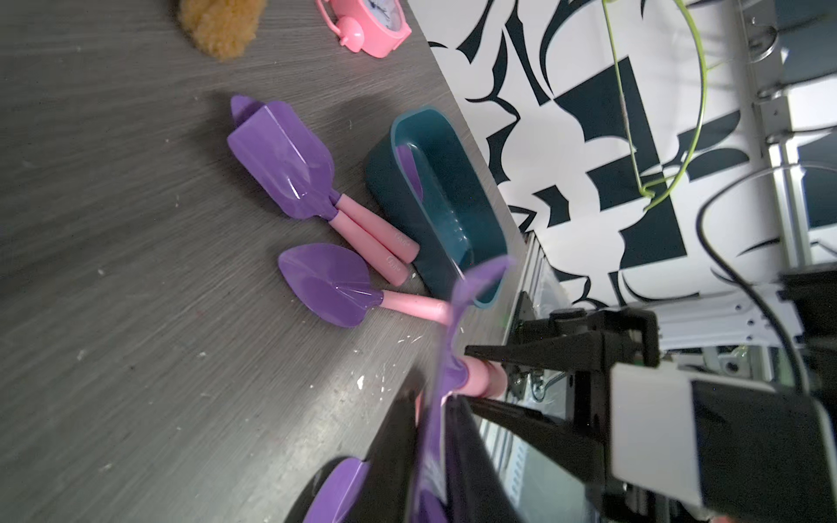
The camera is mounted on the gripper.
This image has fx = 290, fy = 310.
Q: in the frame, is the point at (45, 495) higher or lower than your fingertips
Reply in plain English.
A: The point at (45, 495) is lower in the frame.
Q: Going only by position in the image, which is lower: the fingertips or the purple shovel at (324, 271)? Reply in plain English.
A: The fingertips are lower in the image.
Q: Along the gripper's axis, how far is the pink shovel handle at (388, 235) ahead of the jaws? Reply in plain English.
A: Counting only the direction the gripper points, the pink shovel handle at (388, 235) is ahead of the jaw tips by 23.0 cm.
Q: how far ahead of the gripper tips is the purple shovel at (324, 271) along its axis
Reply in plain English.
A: For the fingertips to be even with the purple shovel at (324, 271), the arm must advance 16.6 cm.
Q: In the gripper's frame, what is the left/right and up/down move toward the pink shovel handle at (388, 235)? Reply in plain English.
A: In gripper coordinates, pointing the fingers straight at the pink shovel handle at (388, 235) calls for a shift of 4.1 cm to the left and 4.1 cm down.
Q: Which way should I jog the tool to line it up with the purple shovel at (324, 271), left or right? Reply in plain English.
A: The purple shovel at (324, 271) is positioned to the gripper's left.
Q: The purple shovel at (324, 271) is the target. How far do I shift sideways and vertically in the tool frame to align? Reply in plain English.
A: Aligning the claw with the purple shovel at (324, 271) in gripper coordinates takes 9.2 cm to the left and 4.6 cm down.
